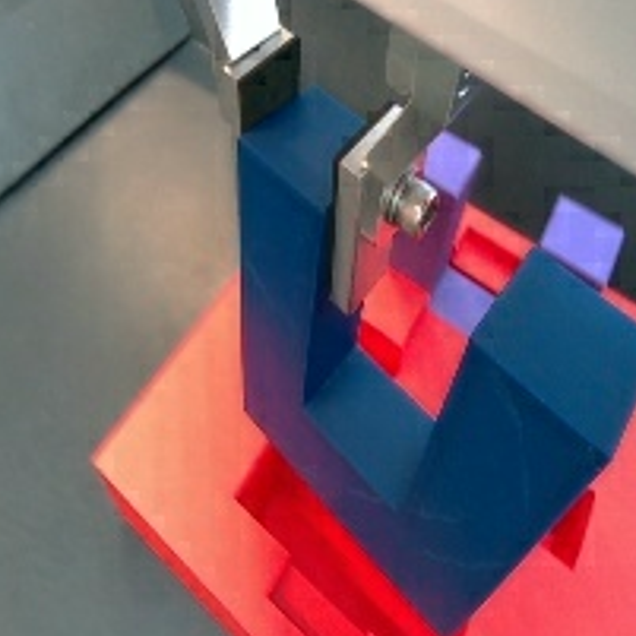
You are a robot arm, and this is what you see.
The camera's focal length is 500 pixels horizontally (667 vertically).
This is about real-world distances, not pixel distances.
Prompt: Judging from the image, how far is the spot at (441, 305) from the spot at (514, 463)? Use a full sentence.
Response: Between the spot at (441, 305) and the spot at (514, 463), the distance is 18.6cm.

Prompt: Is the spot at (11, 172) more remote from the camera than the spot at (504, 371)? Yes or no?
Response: yes

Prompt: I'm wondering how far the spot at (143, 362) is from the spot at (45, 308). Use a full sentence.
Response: The spot at (45, 308) and the spot at (143, 362) sit about 8.0cm from each other.

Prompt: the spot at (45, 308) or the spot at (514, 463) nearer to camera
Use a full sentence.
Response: Of the spot at (45, 308) and the spot at (514, 463), the shallower in depth is the spot at (514, 463).

